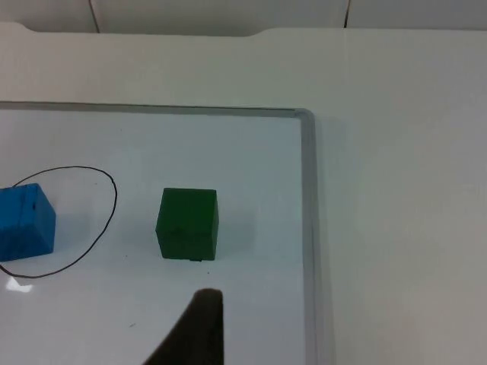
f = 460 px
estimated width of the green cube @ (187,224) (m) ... 0.055
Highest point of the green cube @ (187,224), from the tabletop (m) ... 0.053
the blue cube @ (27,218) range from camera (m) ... 0.413
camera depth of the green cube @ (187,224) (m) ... 0.404
